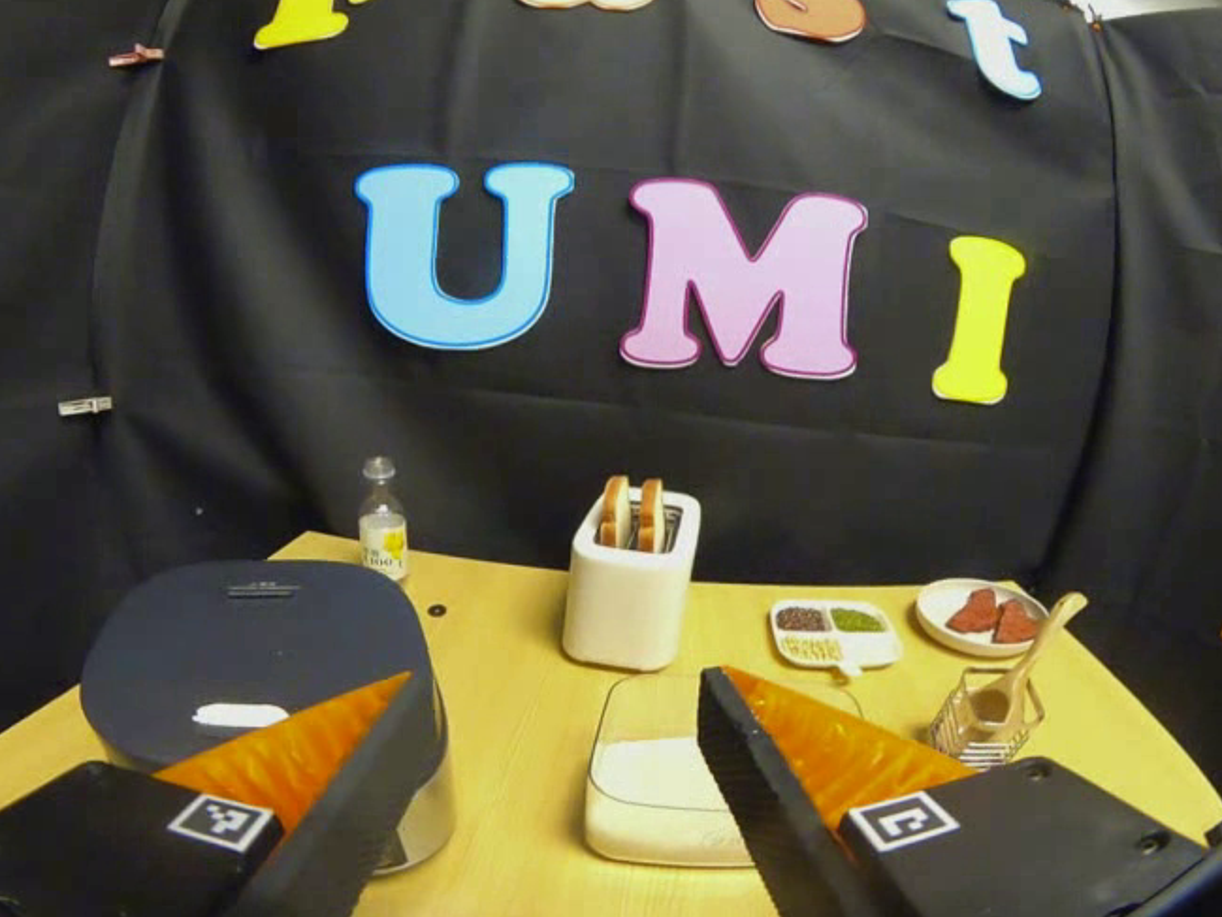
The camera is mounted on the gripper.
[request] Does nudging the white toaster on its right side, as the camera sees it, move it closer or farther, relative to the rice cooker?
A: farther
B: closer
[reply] B
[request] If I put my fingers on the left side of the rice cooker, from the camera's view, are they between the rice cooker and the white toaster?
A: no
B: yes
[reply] A
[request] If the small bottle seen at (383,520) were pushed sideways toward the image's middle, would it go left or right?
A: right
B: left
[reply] A
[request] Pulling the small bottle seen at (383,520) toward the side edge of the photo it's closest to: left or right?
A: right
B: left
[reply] B
